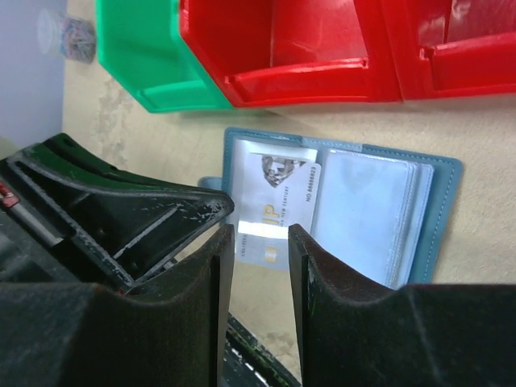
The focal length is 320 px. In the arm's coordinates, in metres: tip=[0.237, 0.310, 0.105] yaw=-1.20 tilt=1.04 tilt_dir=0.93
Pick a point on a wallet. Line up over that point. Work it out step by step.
Wallet: at (373, 203)
Where the gripper would land: (340, 215)
Gap right in the picture ~ 0.022 m
Gap up in the picture ~ 0.009 m
Picture right, in the arm's axes = (cos(yaw), sin(yaw)) = (cos(-1.20), sin(-1.20)) = (0.362, -0.932)
Picture up, in the arm's axes = (-sin(yaw), cos(yaw)) = (0.932, 0.362)
Move = gap right * picture right + gap up * picture up = 0.022 * (0.362, -0.932) + 0.009 * (0.932, 0.362) = (0.016, -0.017) m
Goal = tip + move = (0.237, 0.310) + (0.016, -0.017) = (0.253, 0.293) m
Length of the move = sqrt(0.016**2 + (-0.017)**2) = 0.023 m
Lined up to begin with (within 0.02 m)? 0.023 >= 0.02, so no
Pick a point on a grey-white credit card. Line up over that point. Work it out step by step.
Grey-white credit card: at (280, 185)
Where the gripper would land: (340, 215)
Gap right in the picture ~ -0.047 m
Gap up in the picture ~ 0.018 m
Picture right, in the arm's axes = (cos(yaw), sin(yaw)) = (cos(-1.20), sin(-1.20)) = (0.362, -0.932)
Picture up, in the arm's axes = (-sin(yaw), cos(yaw)) = (0.932, 0.362)
Move = gap right * picture right + gap up * picture up = -0.047 * (0.362, -0.932) + 0.018 * (0.932, 0.362) = (0.000, 0.050) m
Goal = tip + move = (0.237, 0.310) + (0.000, 0.050) = (0.237, 0.360) m
Length of the move = sqrt(0.000**2 + 0.050**2) = 0.050 m
Lined up to begin with (within 0.02 m)? 0.050 >= 0.02, so no
